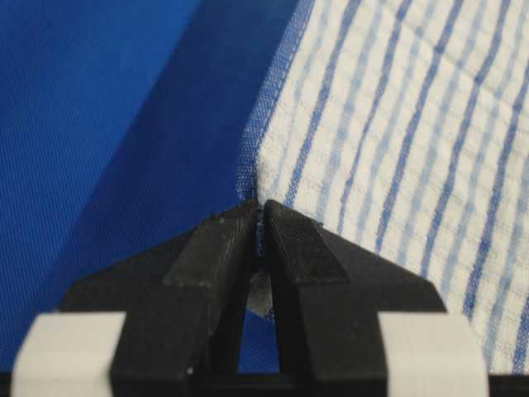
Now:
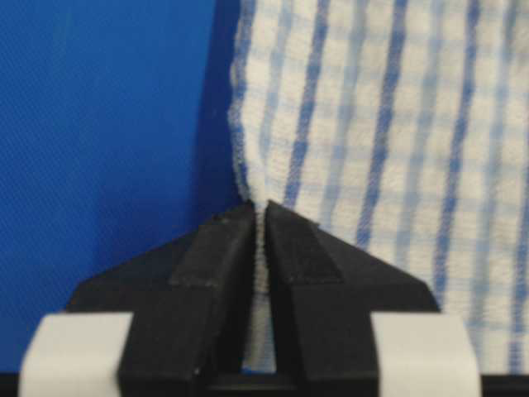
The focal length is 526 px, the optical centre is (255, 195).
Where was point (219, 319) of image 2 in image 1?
on the gripper
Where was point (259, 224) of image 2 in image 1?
moved
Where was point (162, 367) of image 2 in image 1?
on the gripper
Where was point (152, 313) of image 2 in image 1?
on the gripper
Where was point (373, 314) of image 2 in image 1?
on the gripper
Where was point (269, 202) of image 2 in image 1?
moved
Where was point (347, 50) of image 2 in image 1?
out of view
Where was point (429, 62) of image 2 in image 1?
out of view
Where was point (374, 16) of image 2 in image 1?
out of view
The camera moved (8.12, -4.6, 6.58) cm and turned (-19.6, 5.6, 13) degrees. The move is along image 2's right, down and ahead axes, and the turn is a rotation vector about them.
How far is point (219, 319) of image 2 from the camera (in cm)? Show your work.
In image 1: it moves with the camera, so can't triangulate
Estimated depth ≈ 9.5 cm
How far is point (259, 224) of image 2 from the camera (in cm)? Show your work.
In image 1: it moved, so can't triangulate
Estimated depth ≈ 14.7 cm
